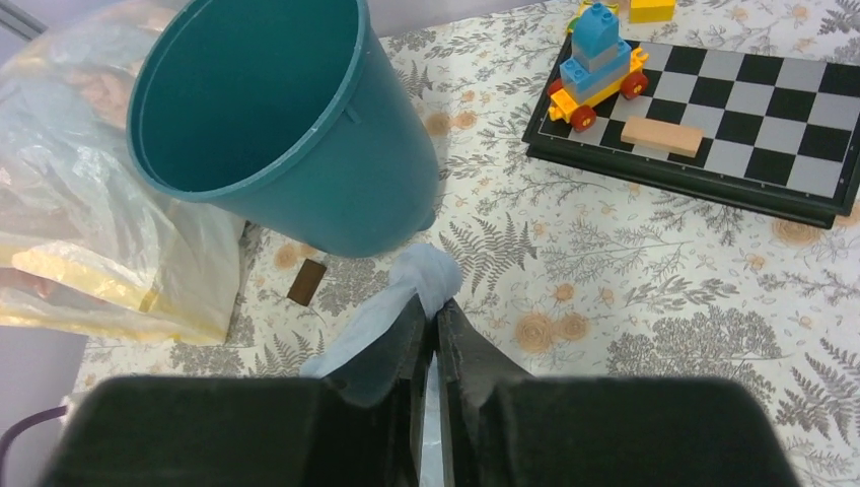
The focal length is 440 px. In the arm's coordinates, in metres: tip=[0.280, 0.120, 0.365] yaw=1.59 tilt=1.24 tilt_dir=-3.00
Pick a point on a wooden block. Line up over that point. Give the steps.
Wooden block: pixel (664, 136)
Going straight down, the gripper lands at: (550, 371)
Error right in the image: about 0.142 m
Error up in the image: about 0.227 m
Image right, in the arm's axes = (cos(yaw), sin(yaw)) = (cos(1.59), sin(1.59)) = (-0.019, 1.000)
Image up, in the arm's axes = (-sin(yaw), cos(yaw)) = (-1.000, -0.019)
Move = error right * image right + error up * image up = 0.142 * (-0.019, 1.000) + 0.227 * (-1.000, -0.019) = (-0.230, 0.138) m
New position = tip + move = (0.280, 0.120) + (-0.230, 0.138) = (0.050, 0.258) m
Distance to move = sqrt((-0.230)^2 + 0.138^2) = 0.268 m
Lined up to begin with (within 0.02 m)? 0.268 >= 0.02, so no
